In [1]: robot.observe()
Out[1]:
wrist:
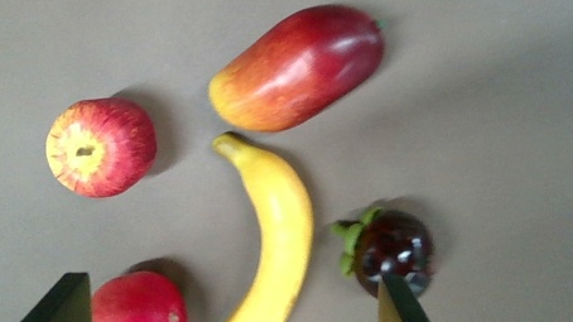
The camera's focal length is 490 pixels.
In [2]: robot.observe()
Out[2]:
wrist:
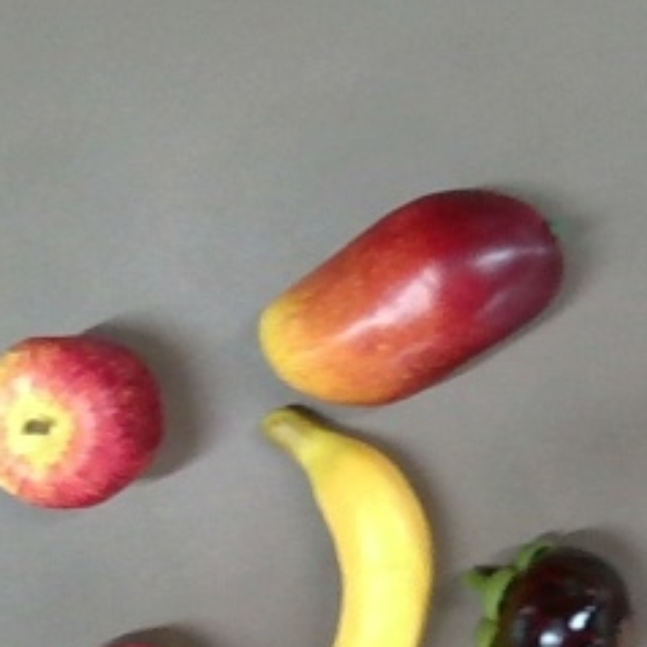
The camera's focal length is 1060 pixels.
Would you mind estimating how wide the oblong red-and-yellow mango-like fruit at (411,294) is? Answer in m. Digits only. 0.06
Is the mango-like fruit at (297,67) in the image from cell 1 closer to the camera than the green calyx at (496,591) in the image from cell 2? Yep
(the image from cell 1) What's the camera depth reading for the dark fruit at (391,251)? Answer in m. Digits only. 0.32
